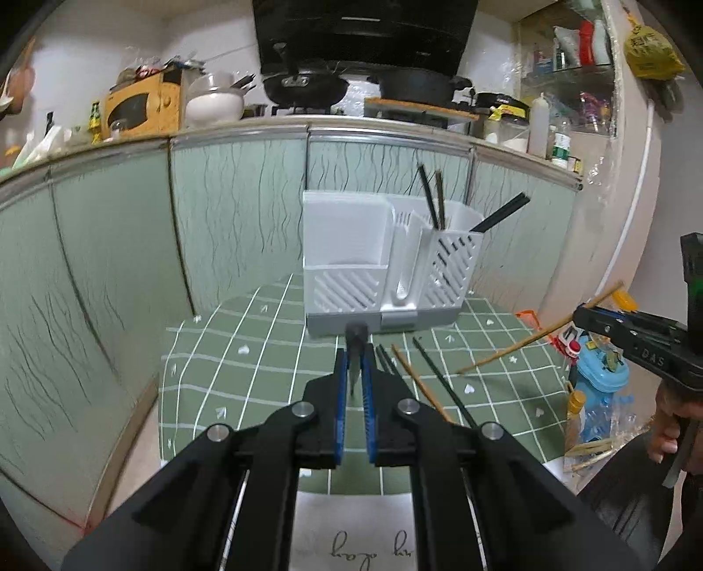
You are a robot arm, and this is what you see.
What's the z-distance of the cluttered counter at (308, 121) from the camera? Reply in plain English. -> It's 601 mm away.
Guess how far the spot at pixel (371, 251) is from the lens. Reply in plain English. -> It's about 332 mm away.
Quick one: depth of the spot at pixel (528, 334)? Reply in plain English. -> Maybe 400 mm.
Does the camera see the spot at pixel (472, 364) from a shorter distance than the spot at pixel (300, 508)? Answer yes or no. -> no
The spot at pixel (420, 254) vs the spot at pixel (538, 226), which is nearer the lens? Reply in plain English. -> the spot at pixel (420, 254)
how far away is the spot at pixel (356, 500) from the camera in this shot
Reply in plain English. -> Looks like 186 mm.
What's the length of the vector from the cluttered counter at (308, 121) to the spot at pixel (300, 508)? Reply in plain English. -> The distance is about 767 mm.
